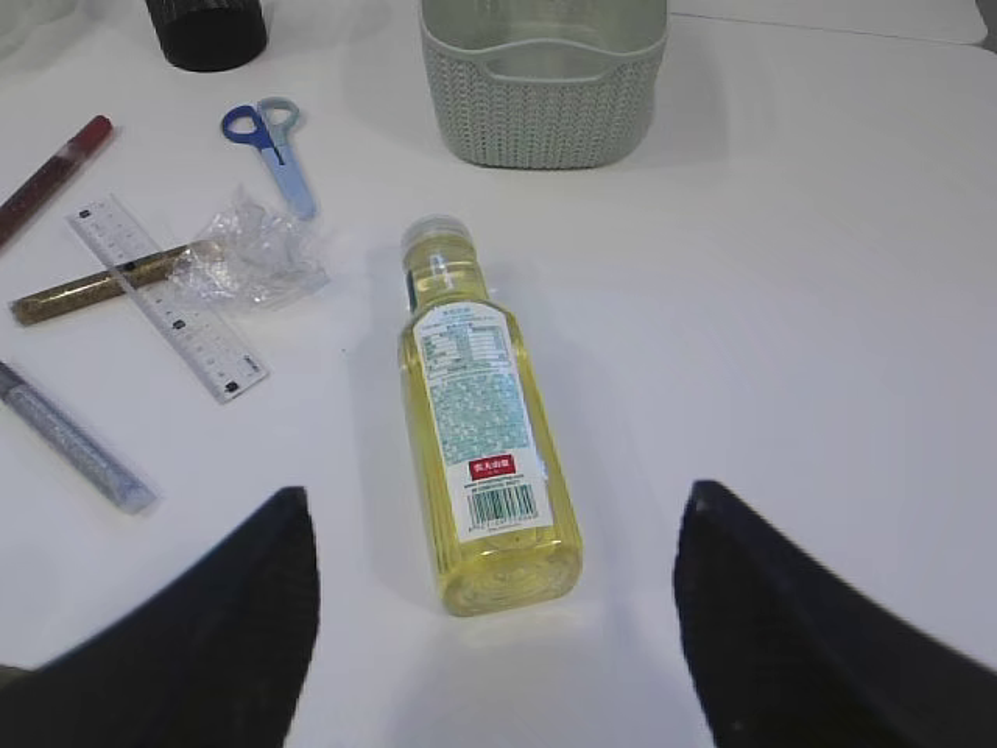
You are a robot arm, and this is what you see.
**How much is the distance from the crumpled plastic sheet seen at <251, 251> to the green woven basket seen at <546, 80>, in m? Return JSON.**
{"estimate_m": 0.198}

**Measure the width of the yellow bottle seen at <475, 423> from the image. I need it in m. Return JSON.**
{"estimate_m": 0.060}

**How far away from the viewer does the yellow bottle seen at <475, 423> sit, in m? Return JSON.**
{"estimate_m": 0.314}

